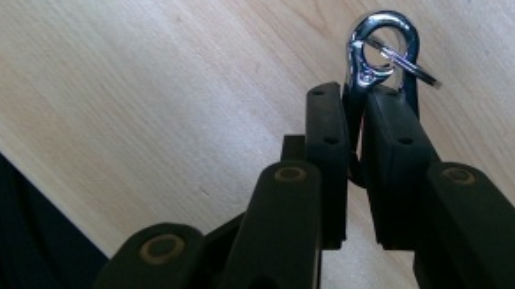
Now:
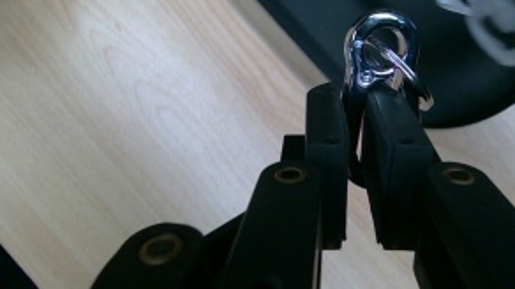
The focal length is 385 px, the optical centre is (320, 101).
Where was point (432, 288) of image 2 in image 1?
on the gripper
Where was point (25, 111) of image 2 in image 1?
out of view
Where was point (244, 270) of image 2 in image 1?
on the gripper
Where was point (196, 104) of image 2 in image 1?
out of view
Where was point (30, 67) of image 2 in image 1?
out of view
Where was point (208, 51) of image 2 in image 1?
out of view
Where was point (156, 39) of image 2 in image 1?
out of view
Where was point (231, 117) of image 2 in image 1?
out of view
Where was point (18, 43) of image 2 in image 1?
out of view
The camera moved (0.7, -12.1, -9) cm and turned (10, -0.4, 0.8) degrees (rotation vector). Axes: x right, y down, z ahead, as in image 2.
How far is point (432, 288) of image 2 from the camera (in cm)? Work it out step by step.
In image 1: it moves with the camera, so can't triangulate
Depth ≈ 7.0 cm
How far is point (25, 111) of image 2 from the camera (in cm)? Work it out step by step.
In image 1: out of view, so can't triangulate
Depth ≈ 24.6 cm
